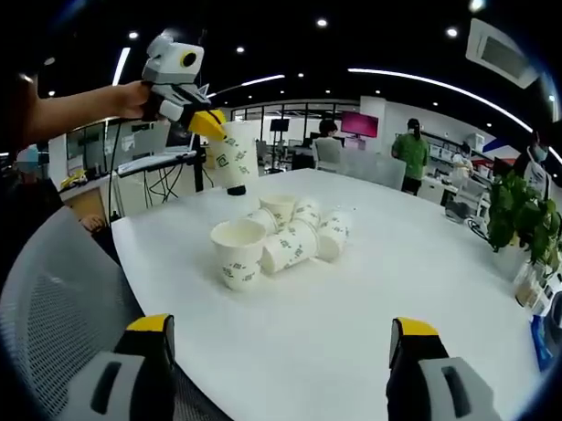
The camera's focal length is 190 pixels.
A string stretched from point (241, 377) to the cup at pixel (233, 158) would measure 251 millimetres.
Point (165, 350) sits 58 millimetres from the camera.
The camera is separated from the cup at pixel (233, 158) by 234 millimetres.
Measured from the camera, the farther of point (312, 356) and point (241, 377) is point (312, 356).
The segment joining point (286, 101) and point (312, 356) has a length of 6032 millimetres.
Ranking point (246, 106) and point (240, 337) by depth, the farther comes out as point (246, 106).
The camera's distance to point (433, 136) comes out to 3289 millimetres.
The distance of point (433, 136) from point (165, 350) is about 5263 millimetres.
